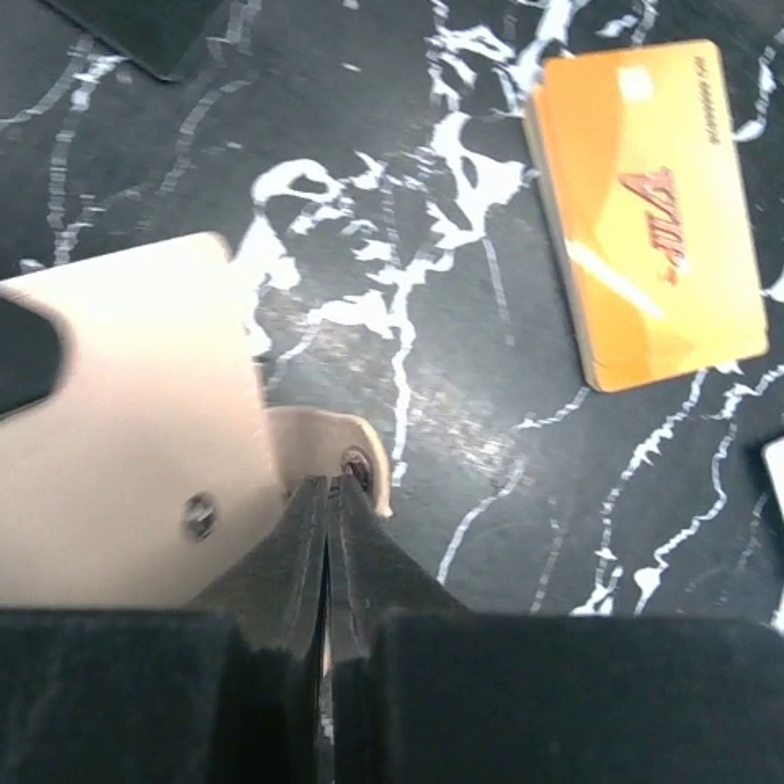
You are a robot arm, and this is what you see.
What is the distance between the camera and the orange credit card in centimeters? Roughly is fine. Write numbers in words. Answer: twenty centimetres
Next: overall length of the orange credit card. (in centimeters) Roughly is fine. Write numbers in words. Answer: nine centimetres
